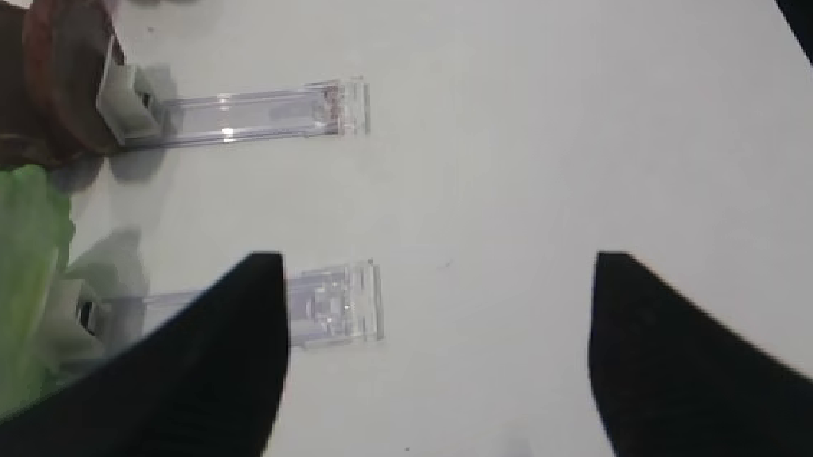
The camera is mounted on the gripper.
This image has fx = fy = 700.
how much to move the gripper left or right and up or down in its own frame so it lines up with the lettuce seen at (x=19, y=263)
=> It's 6.8 inches left and 3.2 inches down.
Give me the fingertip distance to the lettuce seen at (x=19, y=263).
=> I'd put it at 9.6 inches.
